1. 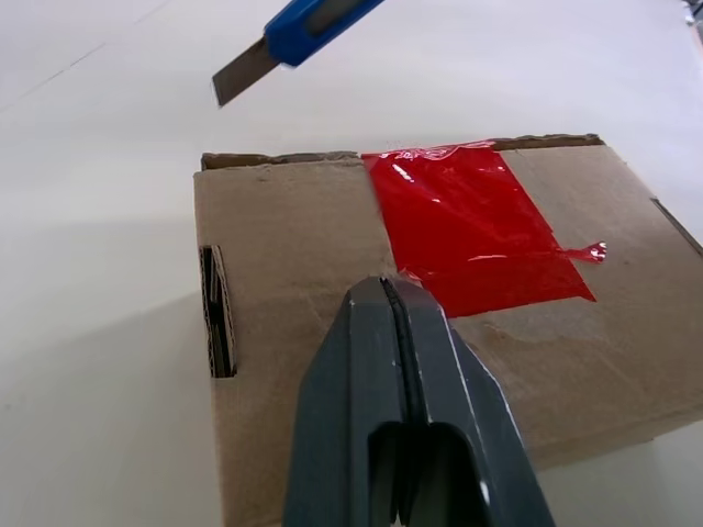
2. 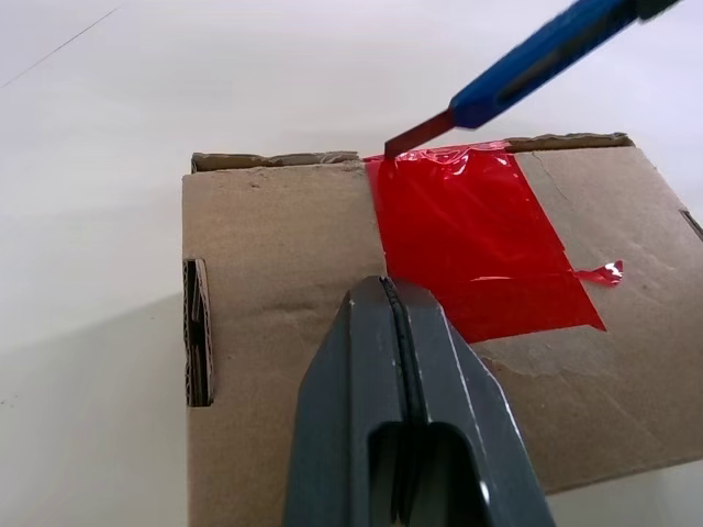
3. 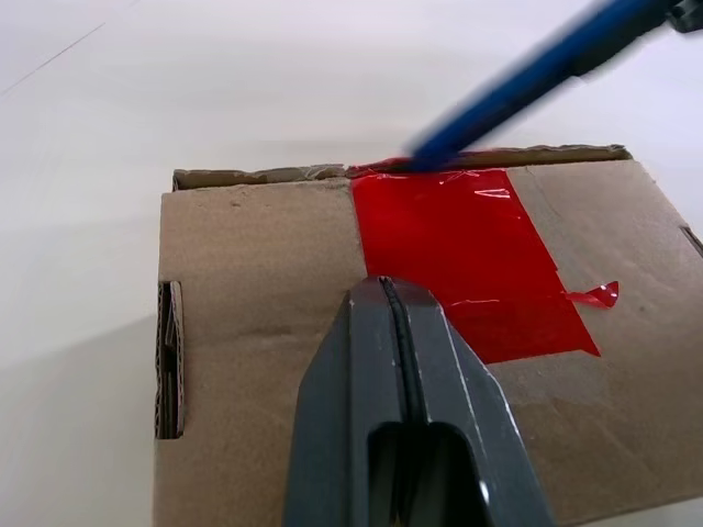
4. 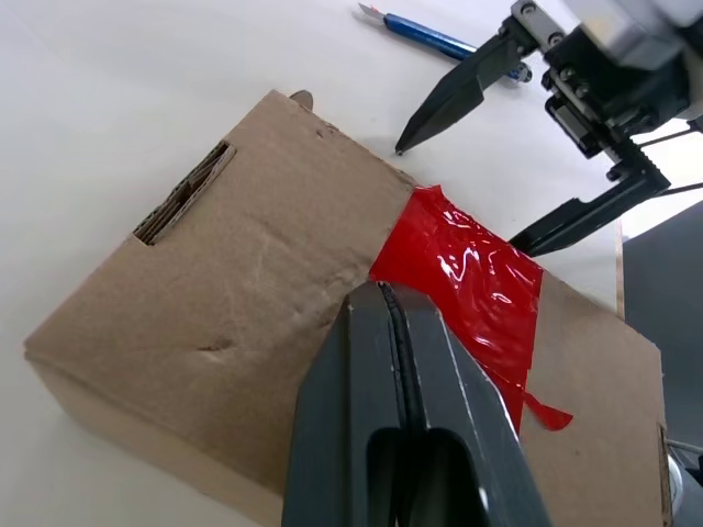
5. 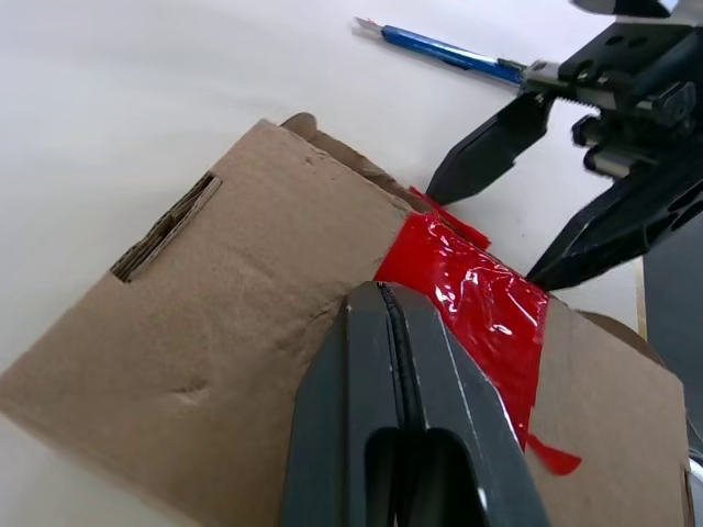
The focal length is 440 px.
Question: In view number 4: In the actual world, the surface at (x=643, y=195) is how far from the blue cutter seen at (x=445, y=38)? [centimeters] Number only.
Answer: 17.1

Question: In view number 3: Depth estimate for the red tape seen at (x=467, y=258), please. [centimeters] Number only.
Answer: 11.5

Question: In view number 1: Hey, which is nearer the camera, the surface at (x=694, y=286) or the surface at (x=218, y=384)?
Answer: surface at (x=218, y=384)

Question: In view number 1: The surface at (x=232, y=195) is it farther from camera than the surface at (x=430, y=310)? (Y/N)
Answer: Y

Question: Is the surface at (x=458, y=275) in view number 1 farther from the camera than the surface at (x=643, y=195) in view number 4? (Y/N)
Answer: N

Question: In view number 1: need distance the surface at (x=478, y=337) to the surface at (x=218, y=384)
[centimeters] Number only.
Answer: 5.8

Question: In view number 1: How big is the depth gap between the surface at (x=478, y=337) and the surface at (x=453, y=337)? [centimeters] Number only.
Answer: 2.8

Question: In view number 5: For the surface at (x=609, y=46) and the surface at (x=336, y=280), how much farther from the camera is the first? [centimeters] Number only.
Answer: 5.2

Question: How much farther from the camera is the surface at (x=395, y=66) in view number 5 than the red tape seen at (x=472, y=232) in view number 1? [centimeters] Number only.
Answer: 12.4

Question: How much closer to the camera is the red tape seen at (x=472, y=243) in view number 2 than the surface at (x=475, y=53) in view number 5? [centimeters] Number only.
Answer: 15.1

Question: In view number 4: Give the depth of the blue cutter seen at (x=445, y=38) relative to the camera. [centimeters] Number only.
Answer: 27.5

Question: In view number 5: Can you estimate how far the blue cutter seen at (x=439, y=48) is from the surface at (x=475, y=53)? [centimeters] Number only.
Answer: 2.6

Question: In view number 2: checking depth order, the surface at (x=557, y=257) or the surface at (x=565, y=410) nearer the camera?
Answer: surface at (x=565, y=410)

